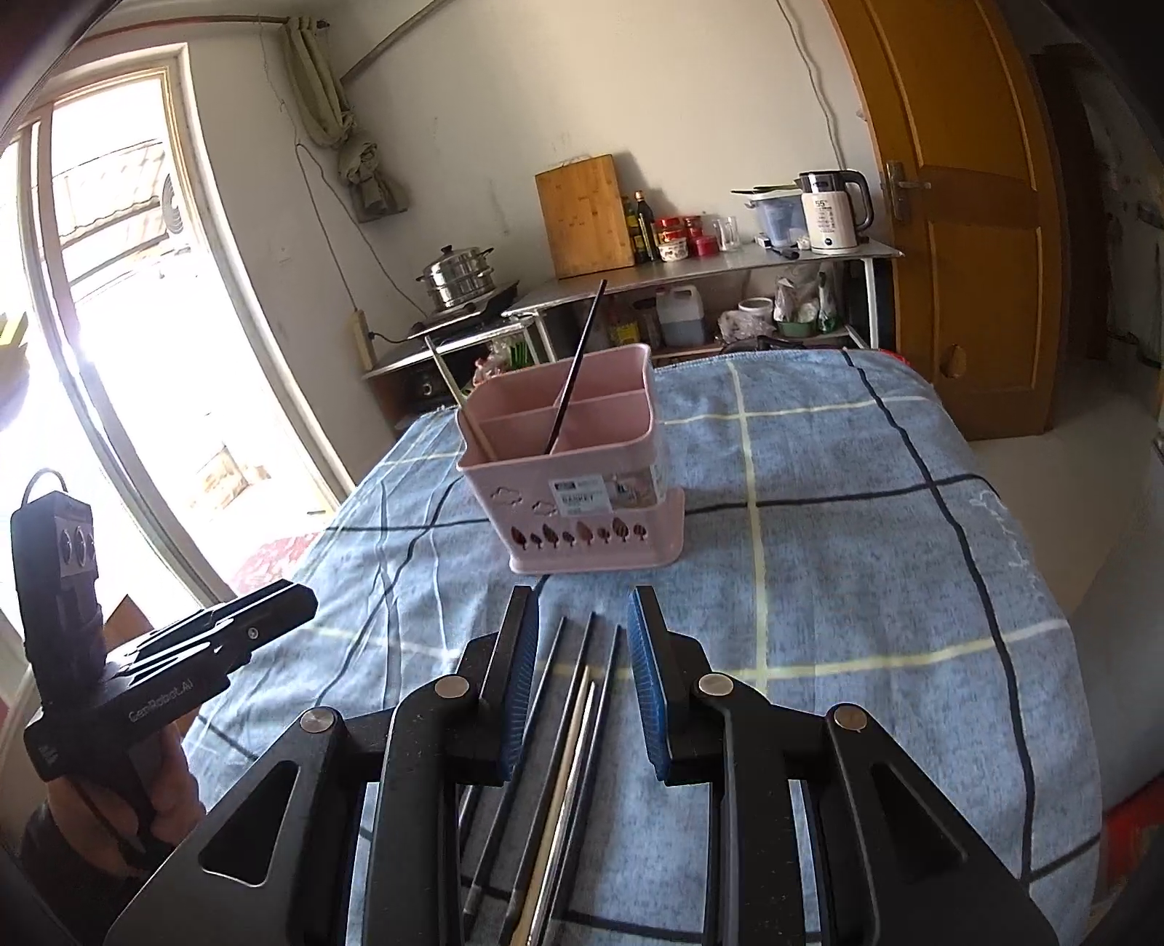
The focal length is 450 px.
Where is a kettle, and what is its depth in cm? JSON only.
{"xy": [834, 228], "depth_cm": 89.8}
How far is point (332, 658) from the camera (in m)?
0.348
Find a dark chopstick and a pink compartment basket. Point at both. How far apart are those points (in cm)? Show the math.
Dark chopstick: at (567, 392), depth ≈ 31.5 cm
Pink compartment basket: at (596, 503), depth ≈ 31.6 cm
Offset across the image ≈ 8.2 cm
Depth offset = 31.6 − 31.5 = 0.1 cm
Straight-line distance = √(offset across the image² + depth offset²) = √(8.2² + 0.1²) = 8.2 cm
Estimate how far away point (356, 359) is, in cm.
150.2
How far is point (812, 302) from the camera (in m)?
1.311
